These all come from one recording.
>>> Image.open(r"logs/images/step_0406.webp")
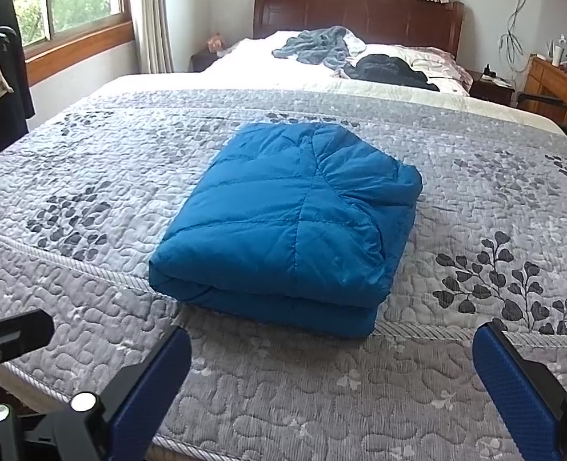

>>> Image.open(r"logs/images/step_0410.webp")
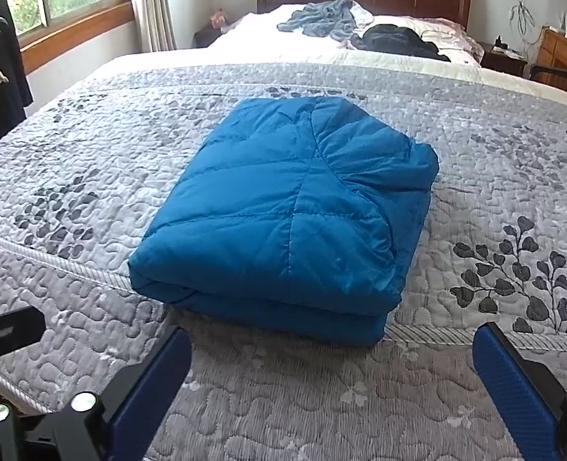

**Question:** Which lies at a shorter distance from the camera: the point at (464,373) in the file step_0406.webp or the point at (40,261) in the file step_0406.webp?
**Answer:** point at (464,373) in the file step_0406.webp

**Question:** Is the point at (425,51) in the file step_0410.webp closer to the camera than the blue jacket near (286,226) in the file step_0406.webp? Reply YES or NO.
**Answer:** NO.

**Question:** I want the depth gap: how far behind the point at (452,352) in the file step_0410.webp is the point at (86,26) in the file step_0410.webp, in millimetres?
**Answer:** 1323

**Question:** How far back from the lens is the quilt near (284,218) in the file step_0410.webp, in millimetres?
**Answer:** 258

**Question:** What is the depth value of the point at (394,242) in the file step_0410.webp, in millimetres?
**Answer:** 250

